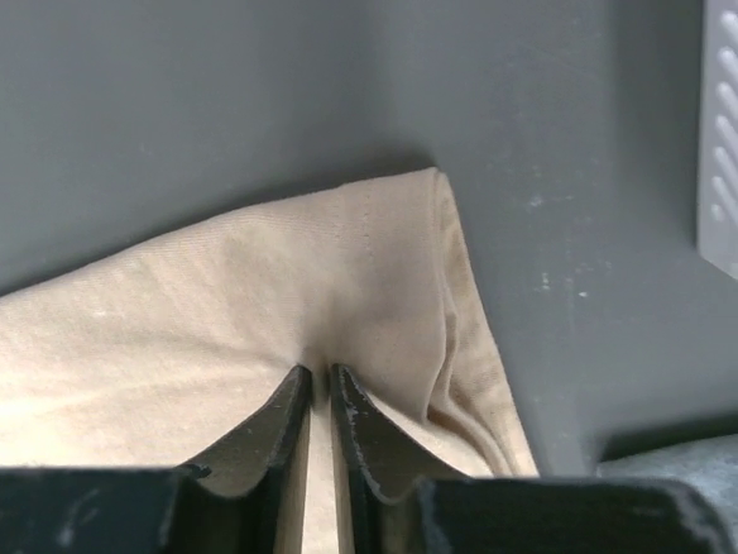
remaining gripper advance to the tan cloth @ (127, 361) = 0.5 centimetres
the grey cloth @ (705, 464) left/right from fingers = Right 10.5 centimetres
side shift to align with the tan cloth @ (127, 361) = Left 6.0 centimetres
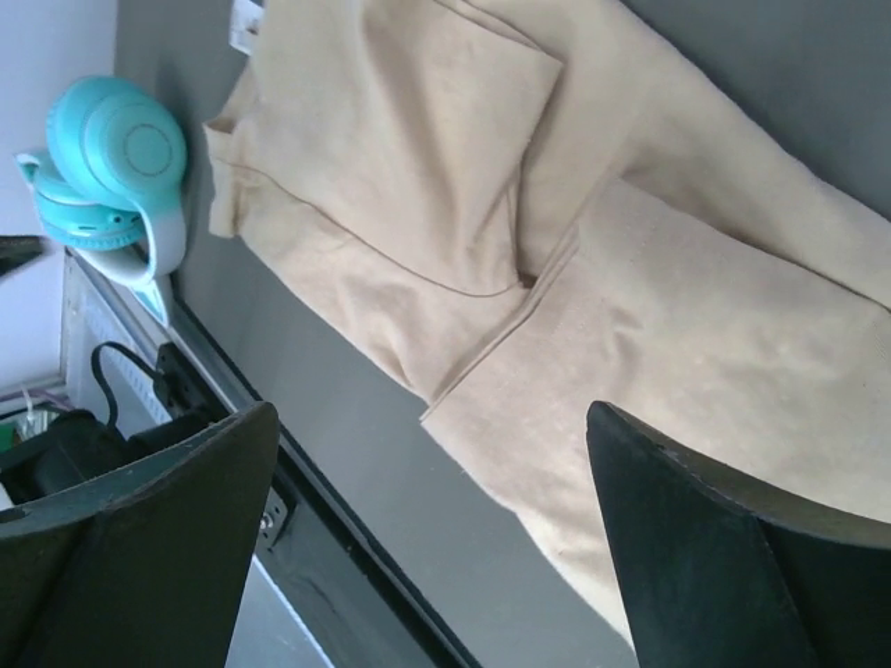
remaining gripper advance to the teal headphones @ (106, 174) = 22.5 centimetres
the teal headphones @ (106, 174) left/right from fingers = Left 21.4 centimetres
